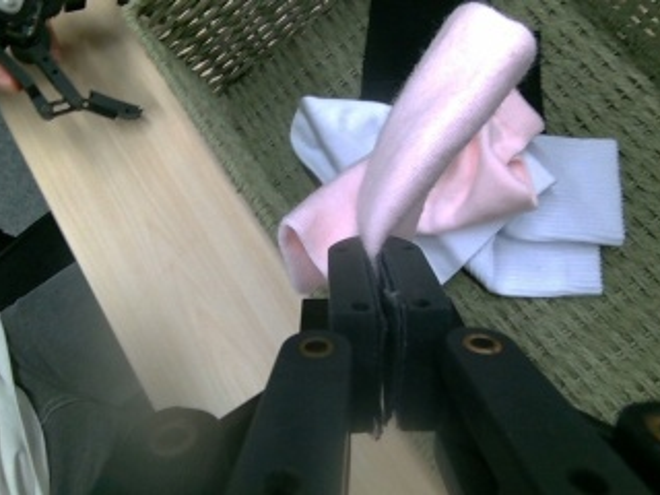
1. Tell me the distance between the camera and the spot at pixel 642,289. In mm, please. Tell me briefly.
About 275 millimeters from the camera.
2. As seen in the photo, which lies farther from the camera: the spot at pixel 209,89 or the pink sock located at 442,124? Tell me briefly.
The spot at pixel 209,89 is deeper.
3. Compute the depth of the spot at pixel 549,126 in camera coordinates. In mm, please. Tell me briefly.
Depth: 297 millimeters.
4. How far away from the viewer does the spot at pixel 603,403 sit, in mm? Tell me briefly.
271 millimeters.
5. When you look at this picture and think about how far things are from the camera, which would you say is nearer, the spot at pixel 648,368 or the spot at pixel 163,106? Tell me briefly.
The spot at pixel 648,368, by the look of it.
6. Estimate how far from the lens the spot at pixel 5,322 is. In mm, please. Tell me briefly.
The spot at pixel 5,322 sits about 478 millimeters away.
